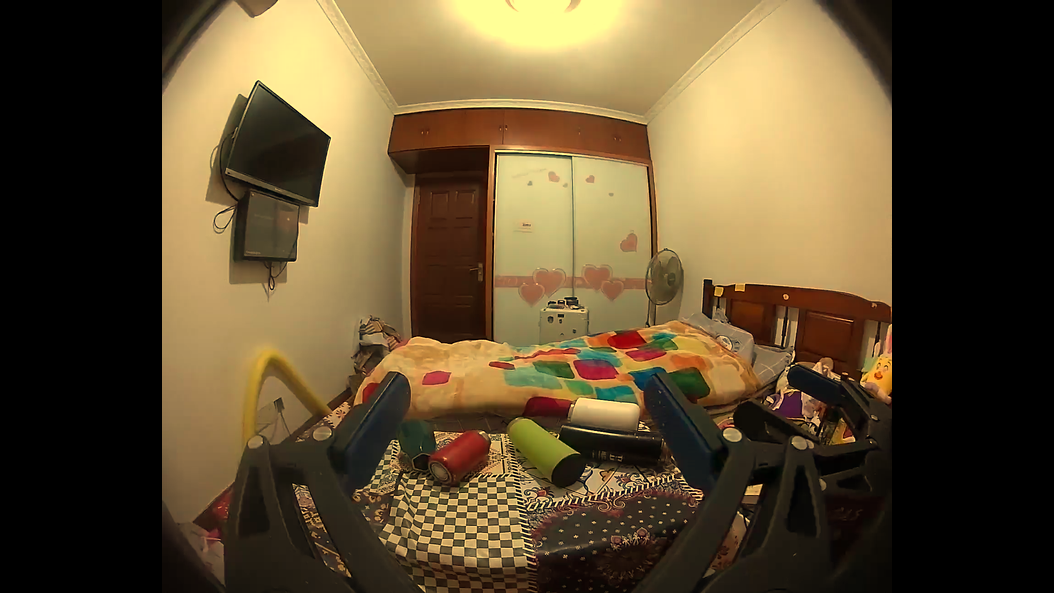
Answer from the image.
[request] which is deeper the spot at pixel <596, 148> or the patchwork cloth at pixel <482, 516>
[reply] The spot at pixel <596, 148> sits farther back.
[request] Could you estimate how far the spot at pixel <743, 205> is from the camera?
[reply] Roughly 124 centimetres.
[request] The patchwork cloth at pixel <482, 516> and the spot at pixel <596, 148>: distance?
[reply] Around 271 centimetres.
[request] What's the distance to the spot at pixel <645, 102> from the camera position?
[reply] I'd estimate 200 centimetres.
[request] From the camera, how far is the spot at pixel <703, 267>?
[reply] It's about 173 centimetres away.
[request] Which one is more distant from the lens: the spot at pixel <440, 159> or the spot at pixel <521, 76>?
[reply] The spot at pixel <440, 159> is further away.
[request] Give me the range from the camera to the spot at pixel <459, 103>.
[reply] I'd say 215 centimetres.
